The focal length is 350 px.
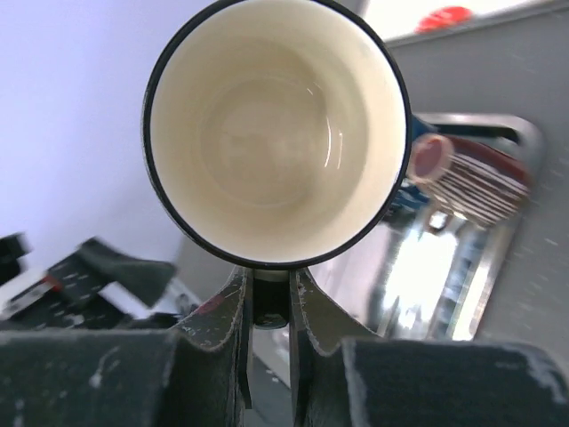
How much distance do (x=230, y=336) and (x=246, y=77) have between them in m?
0.10

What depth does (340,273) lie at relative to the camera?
44.6cm

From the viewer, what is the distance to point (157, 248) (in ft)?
2.81

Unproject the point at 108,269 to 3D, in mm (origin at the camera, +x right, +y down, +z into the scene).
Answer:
(-176, 53, 346)

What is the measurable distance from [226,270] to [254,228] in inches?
21.44

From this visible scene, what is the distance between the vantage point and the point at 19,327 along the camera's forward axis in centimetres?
29.1

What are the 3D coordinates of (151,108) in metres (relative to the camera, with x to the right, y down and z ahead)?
(-0.039, -0.031, 0.101)

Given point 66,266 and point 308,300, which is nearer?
point 308,300

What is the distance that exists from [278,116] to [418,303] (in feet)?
0.96

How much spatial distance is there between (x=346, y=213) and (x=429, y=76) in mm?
358

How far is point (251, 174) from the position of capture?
0.463 feet

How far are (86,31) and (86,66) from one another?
0.214 ft

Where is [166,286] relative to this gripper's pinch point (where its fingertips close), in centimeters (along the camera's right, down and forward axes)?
(-10.9, 4.7, 18.4)

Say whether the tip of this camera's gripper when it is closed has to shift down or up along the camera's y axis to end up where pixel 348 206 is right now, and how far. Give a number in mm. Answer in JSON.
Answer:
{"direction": "up", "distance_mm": 24}

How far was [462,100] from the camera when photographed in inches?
14.55

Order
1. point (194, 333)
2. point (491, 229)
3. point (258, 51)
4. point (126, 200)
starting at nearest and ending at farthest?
1. point (194, 333)
2. point (258, 51)
3. point (491, 229)
4. point (126, 200)

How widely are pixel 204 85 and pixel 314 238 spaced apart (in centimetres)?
6.6

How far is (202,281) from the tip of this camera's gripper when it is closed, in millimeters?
607

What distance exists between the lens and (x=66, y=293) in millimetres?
328

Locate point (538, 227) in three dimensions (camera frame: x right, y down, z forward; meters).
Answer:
(0.216, 0.009, 0.293)

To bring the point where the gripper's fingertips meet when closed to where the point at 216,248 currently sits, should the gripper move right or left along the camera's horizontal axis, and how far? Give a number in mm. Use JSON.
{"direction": "left", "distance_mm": 18}

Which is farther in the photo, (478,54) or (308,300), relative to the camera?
(478,54)

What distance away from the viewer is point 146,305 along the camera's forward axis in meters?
0.35

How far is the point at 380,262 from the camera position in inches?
15.88

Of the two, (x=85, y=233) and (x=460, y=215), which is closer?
(x=460, y=215)

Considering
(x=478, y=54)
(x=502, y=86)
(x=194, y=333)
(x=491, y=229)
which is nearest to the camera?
(x=194, y=333)

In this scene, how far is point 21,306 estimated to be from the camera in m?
0.31
